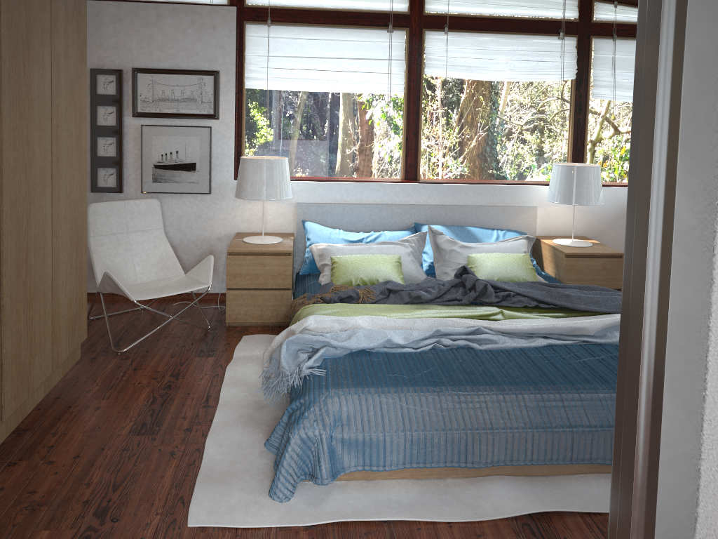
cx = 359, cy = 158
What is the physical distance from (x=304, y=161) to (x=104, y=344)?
6.24 feet

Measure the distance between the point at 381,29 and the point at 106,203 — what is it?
7.69 feet

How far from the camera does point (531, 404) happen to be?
2460 mm

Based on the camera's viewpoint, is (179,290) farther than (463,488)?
Yes

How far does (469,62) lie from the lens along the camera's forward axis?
4.78 metres

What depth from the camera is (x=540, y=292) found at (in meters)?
3.45

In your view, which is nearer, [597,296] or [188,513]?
[188,513]

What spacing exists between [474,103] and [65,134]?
3068 millimetres

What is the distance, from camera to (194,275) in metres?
4.00

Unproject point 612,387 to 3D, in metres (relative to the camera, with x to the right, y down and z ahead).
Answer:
(1.06, 0.96, 2.57)

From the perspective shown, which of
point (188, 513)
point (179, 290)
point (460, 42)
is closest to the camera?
point (188, 513)

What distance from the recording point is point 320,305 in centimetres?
331

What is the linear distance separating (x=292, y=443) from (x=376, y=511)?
38cm

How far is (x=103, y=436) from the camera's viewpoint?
2.63 m

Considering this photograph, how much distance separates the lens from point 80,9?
2.96 metres

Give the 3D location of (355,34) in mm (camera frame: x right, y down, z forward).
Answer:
(-30, -956, 4709)

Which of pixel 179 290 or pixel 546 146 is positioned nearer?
pixel 179 290

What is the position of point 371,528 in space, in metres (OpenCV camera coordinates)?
(0.04, 1.26, 2.09)

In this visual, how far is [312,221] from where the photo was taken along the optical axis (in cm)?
462

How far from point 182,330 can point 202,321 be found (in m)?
0.19

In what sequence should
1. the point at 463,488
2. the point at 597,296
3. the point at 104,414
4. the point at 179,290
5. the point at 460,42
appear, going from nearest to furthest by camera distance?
1. the point at 463,488
2. the point at 104,414
3. the point at 597,296
4. the point at 179,290
5. the point at 460,42

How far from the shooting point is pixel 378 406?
7.89 feet

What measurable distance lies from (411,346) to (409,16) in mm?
2725
